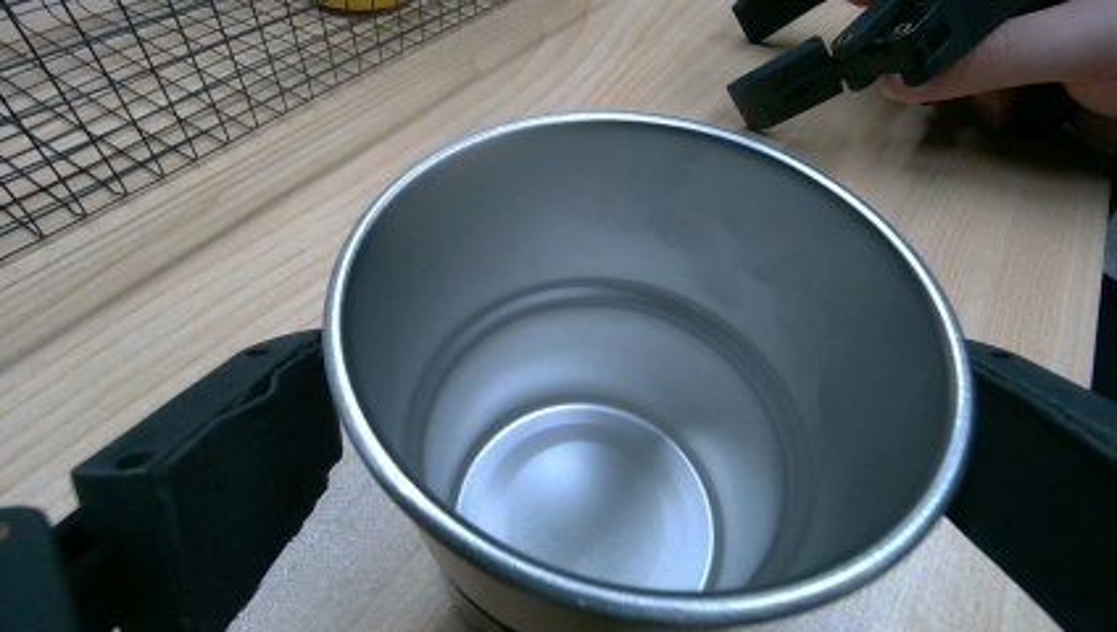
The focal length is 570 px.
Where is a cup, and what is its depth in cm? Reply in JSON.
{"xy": [646, 367], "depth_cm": 11.5}
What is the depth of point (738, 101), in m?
0.236
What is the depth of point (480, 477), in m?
0.118
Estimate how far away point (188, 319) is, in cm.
16.6
